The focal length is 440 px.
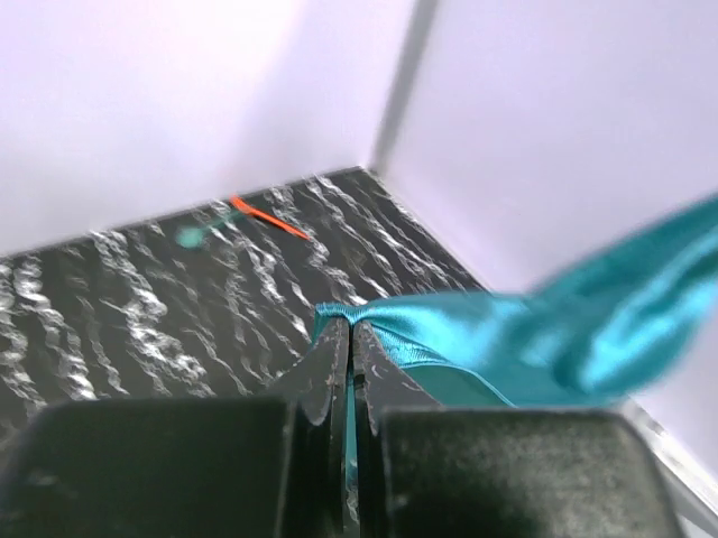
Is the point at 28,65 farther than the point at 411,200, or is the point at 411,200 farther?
the point at 411,200

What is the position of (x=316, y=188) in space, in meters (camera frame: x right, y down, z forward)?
(-0.100, -0.192, 0.998)

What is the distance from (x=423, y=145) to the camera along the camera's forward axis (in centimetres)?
98.3

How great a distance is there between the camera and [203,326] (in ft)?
2.310

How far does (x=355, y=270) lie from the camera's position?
85.6 centimetres

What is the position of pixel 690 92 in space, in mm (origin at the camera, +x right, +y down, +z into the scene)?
(446, -244, 585)

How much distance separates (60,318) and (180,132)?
35.3 cm

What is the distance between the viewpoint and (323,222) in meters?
0.928

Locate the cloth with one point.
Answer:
(482, 337)

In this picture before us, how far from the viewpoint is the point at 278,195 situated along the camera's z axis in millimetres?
955

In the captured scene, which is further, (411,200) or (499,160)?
(411,200)

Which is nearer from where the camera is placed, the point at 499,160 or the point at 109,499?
the point at 109,499

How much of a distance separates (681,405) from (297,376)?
0.861m

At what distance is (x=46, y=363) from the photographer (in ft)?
2.006

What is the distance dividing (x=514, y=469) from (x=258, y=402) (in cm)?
2.3

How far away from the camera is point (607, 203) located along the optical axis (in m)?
0.714

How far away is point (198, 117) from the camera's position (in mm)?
739

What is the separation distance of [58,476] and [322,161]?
1012 millimetres
